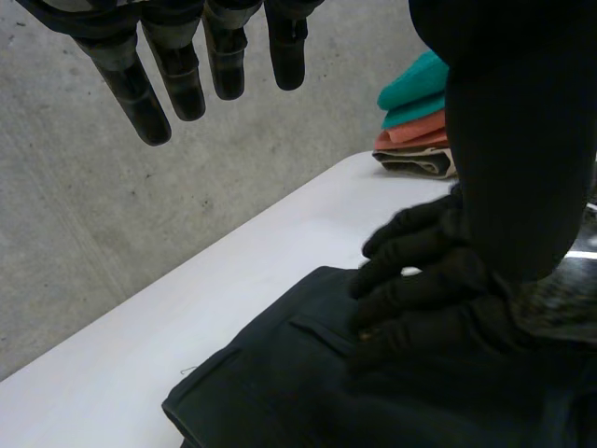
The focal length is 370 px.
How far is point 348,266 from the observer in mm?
442

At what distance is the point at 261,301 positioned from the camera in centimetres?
43.9

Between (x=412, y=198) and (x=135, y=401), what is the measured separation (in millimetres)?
442

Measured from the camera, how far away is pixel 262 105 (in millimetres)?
782

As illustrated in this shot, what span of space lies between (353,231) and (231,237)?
0.909 ft

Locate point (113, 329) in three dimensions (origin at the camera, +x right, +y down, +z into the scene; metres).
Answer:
(-0.270, 0.148, 0.527)

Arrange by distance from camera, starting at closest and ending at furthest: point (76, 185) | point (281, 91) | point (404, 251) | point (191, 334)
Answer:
1. point (404, 251)
2. point (191, 334)
3. point (76, 185)
4. point (281, 91)

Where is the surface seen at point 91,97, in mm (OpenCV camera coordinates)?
(-325, -203, 568)

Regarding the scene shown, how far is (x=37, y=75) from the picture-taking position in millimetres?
521

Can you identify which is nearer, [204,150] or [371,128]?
[204,150]

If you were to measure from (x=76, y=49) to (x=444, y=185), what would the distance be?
0.597 metres

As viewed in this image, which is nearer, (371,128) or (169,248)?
(169,248)

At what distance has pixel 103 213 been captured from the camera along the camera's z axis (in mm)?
587

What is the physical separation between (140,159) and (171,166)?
0.055 meters

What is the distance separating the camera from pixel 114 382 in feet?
1.312

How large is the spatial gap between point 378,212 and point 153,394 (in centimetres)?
37.7

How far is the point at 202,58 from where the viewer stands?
0.684m

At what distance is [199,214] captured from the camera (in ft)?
2.295

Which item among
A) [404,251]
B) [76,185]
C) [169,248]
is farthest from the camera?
[169,248]

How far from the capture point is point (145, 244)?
2.086 ft

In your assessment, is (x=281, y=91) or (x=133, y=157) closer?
(x=133, y=157)

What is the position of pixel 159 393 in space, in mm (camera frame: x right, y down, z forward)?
(-135, 162, 353)

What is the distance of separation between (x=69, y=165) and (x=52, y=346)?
0.904 feet
